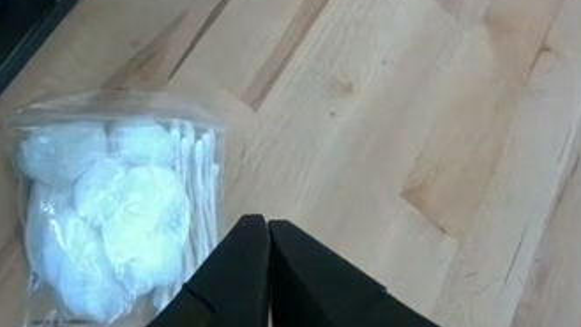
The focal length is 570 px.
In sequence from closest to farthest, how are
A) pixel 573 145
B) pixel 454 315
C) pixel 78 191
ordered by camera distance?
pixel 78 191 → pixel 454 315 → pixel 573 145

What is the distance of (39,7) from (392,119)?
19.0cm

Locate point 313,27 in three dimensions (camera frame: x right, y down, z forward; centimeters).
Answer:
(1.2, -7.4, 31.1)

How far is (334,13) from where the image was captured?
1.048ft

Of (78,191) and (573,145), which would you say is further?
(573,145)

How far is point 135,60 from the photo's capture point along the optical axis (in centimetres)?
26.1

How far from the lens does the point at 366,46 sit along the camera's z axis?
12.75 inches

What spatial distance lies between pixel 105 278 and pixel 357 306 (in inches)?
6.36

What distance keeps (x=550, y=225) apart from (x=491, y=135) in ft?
0.203

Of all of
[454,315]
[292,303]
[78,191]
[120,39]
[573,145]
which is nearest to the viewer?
[292,303]

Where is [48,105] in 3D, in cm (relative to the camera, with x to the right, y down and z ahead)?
(-10.6, -2.5, 23.8)

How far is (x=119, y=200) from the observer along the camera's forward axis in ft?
0.722

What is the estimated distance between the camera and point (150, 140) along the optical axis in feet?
0.770

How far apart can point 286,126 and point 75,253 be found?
0.409 feet

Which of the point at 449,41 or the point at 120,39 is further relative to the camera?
the point at 449,41

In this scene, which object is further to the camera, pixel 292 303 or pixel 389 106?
pixel 389 106

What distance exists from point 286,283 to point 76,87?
19.3 centimetres

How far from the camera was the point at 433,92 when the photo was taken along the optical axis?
33.8 centimetres

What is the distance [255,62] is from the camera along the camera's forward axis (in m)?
0.290

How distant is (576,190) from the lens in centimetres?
37.1

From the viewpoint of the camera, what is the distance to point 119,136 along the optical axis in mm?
230

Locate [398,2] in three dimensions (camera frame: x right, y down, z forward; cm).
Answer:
(6.2, -9.4, 34.2)

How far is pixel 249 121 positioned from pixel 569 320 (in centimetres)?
21.5
